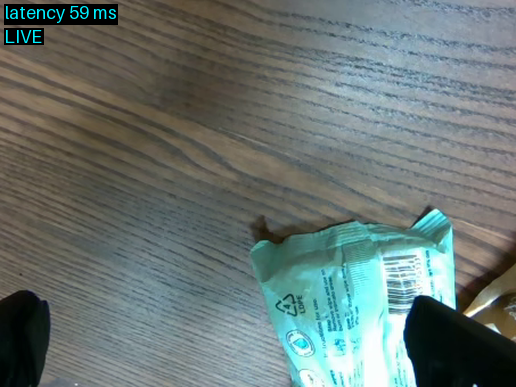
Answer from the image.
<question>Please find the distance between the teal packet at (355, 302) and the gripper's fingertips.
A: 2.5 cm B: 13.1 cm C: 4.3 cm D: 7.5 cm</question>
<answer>D: 7.5 cm</answer>
